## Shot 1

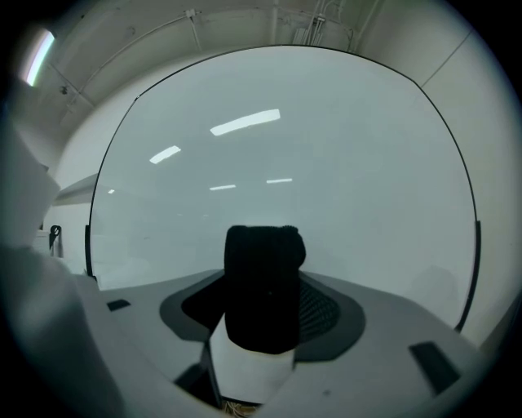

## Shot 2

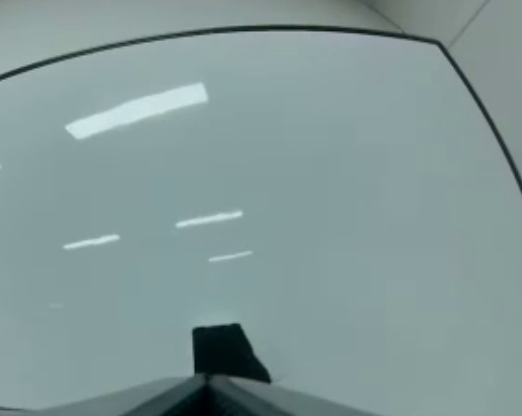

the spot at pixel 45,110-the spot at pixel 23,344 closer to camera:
the spot at pixel 23,344
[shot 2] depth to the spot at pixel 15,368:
23.7cm
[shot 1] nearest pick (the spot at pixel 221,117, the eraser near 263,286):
the eraser near 263,286
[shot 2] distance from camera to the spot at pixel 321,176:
40.2cm
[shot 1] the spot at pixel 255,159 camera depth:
12.7cm
